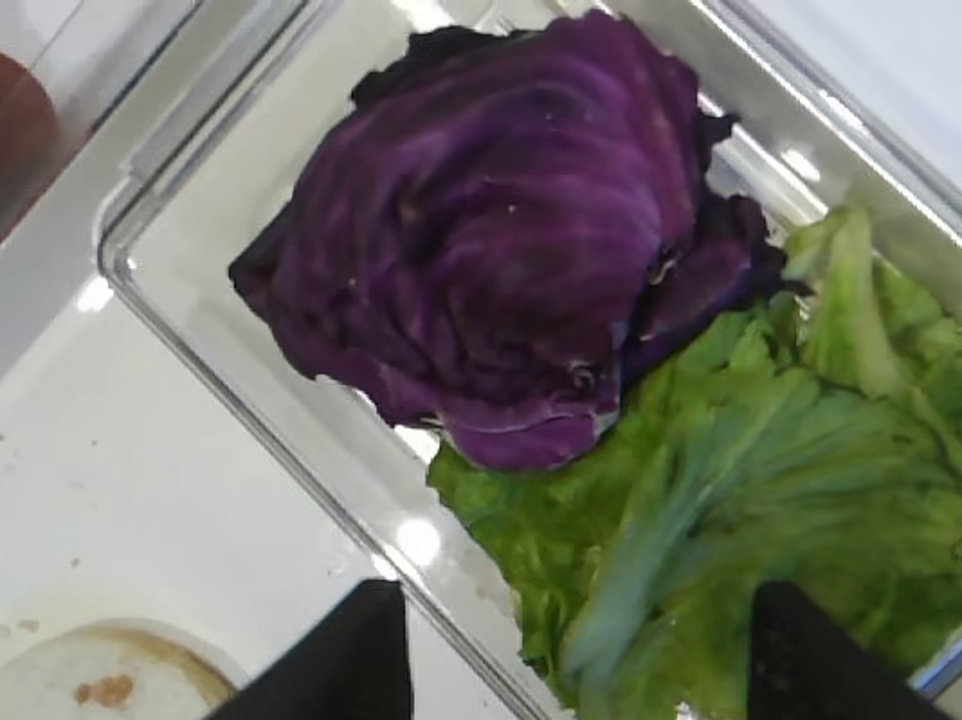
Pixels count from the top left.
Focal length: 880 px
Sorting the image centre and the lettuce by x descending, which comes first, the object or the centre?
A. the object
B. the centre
A
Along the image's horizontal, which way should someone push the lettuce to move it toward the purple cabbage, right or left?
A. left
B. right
A
